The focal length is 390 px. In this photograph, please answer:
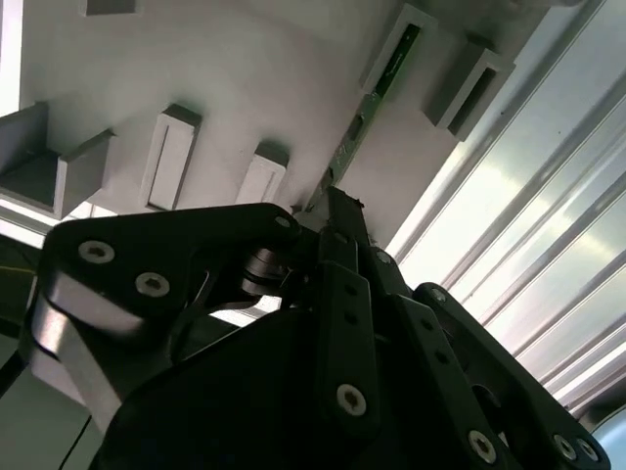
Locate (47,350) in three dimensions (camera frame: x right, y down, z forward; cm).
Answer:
(-5.4, 2.4, 7.9)

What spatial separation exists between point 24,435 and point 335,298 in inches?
64.96

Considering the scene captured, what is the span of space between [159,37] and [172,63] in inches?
0.45

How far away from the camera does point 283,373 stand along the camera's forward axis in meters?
0.07

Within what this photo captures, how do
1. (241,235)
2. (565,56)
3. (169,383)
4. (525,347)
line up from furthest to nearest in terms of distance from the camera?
(525,347) → (565,56) → (241,235) → (169,383)

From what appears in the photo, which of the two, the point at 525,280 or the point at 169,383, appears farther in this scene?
the point at 525,280

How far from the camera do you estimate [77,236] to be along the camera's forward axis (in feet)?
0.25

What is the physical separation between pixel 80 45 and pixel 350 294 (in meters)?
0.17

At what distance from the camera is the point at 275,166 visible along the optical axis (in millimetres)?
191

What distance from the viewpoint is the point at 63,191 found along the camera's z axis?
0.17 meters

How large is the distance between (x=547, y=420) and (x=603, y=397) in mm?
283

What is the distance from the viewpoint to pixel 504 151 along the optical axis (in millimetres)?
201

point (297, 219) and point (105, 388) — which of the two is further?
point (297, 219)

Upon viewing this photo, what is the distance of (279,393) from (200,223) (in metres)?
0.05

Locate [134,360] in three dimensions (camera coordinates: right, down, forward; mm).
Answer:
(-32, 23, 70)

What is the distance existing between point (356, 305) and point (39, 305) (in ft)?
0.21

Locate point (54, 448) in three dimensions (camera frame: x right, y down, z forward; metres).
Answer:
(-0.855, 0.720, 1.273)

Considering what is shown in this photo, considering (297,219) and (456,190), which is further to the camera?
(456,190)

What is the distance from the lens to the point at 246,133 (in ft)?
0.64

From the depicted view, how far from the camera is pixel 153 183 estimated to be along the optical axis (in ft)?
0.66

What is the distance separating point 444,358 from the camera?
8.6cm

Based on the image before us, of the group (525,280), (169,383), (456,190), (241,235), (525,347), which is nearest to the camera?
(169,383)

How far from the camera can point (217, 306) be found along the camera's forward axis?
4.14 inches
